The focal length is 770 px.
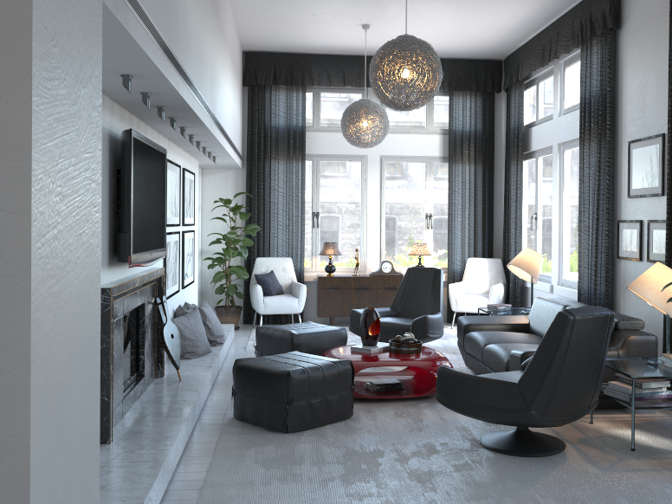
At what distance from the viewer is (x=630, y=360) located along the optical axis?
184 inches

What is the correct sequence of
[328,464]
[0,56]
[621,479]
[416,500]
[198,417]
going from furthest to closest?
[198,417] > [328,464] > [621,479] > [416,500] > [0,56]

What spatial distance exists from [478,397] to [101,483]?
189cm

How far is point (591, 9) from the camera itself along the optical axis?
6577 millimetres

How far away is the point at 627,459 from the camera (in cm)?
402

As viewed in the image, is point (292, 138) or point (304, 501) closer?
point (304, 501)

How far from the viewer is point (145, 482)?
3.29 metres

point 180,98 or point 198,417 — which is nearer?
point 180,98

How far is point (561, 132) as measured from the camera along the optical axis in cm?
772

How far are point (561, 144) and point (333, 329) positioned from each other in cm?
329

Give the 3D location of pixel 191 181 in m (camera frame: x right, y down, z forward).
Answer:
(-1.39, -0.68, 7.49)

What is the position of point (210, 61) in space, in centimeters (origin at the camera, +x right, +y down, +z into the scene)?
(-88, -135, 545)

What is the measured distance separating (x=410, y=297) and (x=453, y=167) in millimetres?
2690

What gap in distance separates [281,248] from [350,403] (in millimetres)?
4623

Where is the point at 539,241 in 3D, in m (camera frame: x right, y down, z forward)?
(2.30, -0.12, 8.58)

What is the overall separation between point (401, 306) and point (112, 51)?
4.83 meters

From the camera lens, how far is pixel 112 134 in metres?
4.15

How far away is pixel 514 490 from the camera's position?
357 centimetres

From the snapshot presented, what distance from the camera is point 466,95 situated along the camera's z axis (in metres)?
9.42

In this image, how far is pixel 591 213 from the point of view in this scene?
6.77 m

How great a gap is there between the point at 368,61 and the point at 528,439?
241 inches

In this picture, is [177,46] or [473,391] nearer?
[177,46]

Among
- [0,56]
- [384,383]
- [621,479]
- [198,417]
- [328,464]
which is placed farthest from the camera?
[384,383]
